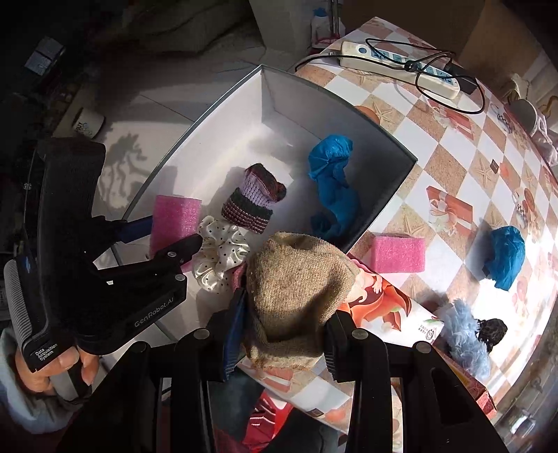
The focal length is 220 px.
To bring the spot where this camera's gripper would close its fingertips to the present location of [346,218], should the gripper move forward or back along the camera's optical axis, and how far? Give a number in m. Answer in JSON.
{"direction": "forward", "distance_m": 0.059}

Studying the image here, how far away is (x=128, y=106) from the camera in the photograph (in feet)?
3.608

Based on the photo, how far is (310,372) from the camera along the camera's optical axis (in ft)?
0.808

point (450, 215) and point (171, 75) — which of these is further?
point (171, 75)

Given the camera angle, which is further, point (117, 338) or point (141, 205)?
point (141, 205)

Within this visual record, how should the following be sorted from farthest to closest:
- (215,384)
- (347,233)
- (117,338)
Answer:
(215,384), (347,233), (117,338)

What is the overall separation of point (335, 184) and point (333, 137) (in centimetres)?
6.0

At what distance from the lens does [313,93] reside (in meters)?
0.191

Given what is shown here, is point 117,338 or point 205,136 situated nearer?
point 117,338

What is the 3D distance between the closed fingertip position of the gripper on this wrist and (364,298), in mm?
100

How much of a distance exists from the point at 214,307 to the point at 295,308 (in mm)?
212

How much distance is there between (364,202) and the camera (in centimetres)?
25.4

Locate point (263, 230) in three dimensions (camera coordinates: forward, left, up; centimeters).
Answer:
(25.5, 2.1, 0.9)

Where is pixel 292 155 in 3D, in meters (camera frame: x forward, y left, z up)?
(0.273, -0.015, 0.109)

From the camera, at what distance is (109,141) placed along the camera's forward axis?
1.104m

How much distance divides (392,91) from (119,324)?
424mm

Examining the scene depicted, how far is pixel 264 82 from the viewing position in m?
0.218

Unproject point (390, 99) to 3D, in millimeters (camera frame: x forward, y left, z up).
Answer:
(256, -173, 219)

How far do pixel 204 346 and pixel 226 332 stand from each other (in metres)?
0.011

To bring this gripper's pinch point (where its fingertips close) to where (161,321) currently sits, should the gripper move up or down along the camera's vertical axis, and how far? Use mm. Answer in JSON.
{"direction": "down", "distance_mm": 51}

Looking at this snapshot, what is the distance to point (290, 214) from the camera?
268mm

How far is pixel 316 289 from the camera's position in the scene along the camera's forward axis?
0.091 meters

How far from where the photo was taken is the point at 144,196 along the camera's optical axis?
206mm

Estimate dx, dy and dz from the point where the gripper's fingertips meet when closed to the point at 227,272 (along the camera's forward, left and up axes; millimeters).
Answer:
(116, 64, -4)

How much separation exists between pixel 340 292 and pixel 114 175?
152.9 cm

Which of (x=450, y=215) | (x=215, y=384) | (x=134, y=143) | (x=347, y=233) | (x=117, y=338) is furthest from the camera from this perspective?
(x=134, y=143)

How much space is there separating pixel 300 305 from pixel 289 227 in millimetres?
180
